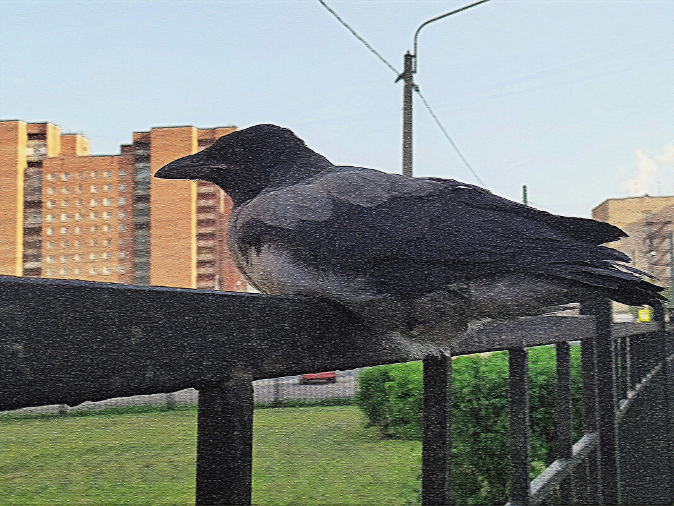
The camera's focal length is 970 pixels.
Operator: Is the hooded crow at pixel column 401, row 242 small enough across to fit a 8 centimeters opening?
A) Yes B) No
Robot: B)
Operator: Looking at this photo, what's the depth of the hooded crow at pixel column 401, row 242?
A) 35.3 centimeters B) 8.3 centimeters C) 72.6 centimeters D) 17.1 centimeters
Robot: C)
